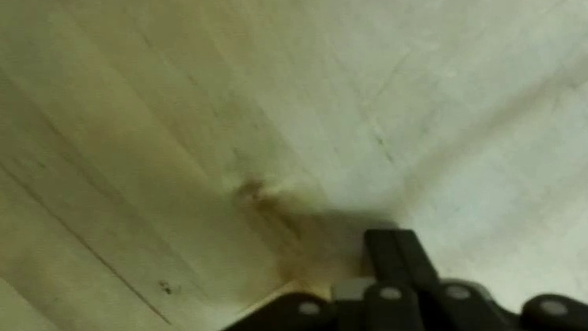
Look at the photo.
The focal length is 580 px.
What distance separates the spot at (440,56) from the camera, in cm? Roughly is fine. Approximately 15 centimeters.
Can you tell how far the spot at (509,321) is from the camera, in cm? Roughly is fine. About 12 centimeters from the camera.
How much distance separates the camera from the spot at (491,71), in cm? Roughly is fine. I'd say 16 centimeters.
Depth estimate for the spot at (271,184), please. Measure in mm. Depth: 164 millimeters.
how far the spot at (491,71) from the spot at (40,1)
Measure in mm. roughly 114 millimeters
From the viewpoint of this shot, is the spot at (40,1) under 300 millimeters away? Yes.
